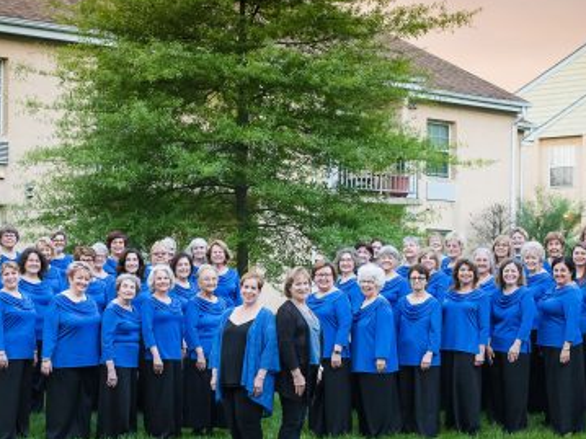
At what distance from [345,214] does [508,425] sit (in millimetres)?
5820

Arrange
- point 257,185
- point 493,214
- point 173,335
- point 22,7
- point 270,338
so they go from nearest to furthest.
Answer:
point 270,338 < point 173,335 < point 257,185 < point 22,7 < point 493,214

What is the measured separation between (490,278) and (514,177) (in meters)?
24.5

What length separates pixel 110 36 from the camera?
2002cm

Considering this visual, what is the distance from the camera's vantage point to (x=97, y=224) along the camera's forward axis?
1942 centimetres

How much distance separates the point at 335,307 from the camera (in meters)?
13.8

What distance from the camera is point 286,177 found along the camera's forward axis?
19888 mm

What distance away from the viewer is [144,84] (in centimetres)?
1913

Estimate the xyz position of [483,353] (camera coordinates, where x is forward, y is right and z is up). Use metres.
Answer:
(14.40, 1.97, -1.38)

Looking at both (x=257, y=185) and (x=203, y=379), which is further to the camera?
(x=257, y=185)

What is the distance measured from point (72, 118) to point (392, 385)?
8677 millimetres

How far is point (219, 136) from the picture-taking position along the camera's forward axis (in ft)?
62.2

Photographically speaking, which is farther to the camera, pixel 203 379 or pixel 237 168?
pixel 237 168

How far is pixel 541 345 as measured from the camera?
14620mm

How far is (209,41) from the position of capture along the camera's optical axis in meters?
19.5

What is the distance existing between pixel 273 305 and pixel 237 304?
60.2 feet

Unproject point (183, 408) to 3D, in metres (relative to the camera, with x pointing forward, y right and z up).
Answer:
(14.34, -1.13, -1.96)

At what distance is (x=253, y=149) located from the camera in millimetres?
19492

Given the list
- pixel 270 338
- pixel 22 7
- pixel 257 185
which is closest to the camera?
pixel 270 338

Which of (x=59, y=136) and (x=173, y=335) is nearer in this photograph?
(x=173, y=335)

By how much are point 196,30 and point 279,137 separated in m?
2.12

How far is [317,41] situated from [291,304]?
8615mm

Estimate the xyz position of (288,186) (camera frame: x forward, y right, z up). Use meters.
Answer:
(19.36, -0.07, 0.46)
